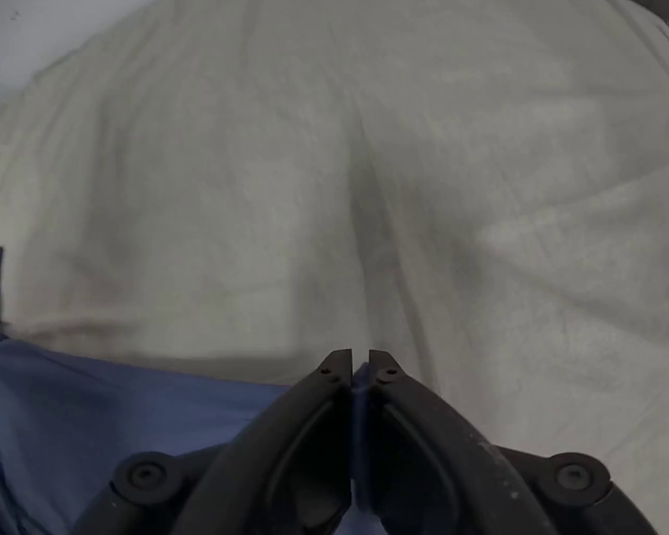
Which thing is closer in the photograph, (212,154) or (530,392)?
(530,392)

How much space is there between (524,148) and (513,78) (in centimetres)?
7.7

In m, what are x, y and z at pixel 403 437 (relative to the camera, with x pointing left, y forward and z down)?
(-0.017, 0.072, 0.047)

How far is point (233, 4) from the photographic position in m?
0.320

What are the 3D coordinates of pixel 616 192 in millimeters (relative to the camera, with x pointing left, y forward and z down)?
(-193, 136, -44)

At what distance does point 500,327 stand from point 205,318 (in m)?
0.161

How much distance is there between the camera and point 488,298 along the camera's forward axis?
14.0 centimetres

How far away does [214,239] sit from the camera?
6.95 inches

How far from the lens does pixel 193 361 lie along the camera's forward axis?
6.19 inches

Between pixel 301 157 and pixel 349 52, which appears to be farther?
pixel 349 52

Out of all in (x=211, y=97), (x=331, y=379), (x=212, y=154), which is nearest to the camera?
(x=331, y=379)

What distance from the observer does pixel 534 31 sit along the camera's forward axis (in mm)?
193

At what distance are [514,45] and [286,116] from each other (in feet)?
0.740

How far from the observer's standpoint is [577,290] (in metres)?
0.130

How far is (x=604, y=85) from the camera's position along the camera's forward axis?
0.158 m

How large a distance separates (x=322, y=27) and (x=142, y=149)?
215mm

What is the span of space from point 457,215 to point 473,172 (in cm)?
3.3

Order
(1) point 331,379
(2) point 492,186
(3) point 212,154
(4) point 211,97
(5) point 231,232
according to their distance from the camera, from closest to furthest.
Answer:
1. (1) point 331,379
2. (2) point 492,186
3. (5) point 231,232
4. (3) point 212,154
5. (4) point 211,97

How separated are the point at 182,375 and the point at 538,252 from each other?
218 millimetres

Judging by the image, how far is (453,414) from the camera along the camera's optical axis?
70mm

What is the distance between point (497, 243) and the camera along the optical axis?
14.7 centimetres

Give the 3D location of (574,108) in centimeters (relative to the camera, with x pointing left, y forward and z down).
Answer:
(-19.0, 15.8, -12.0)
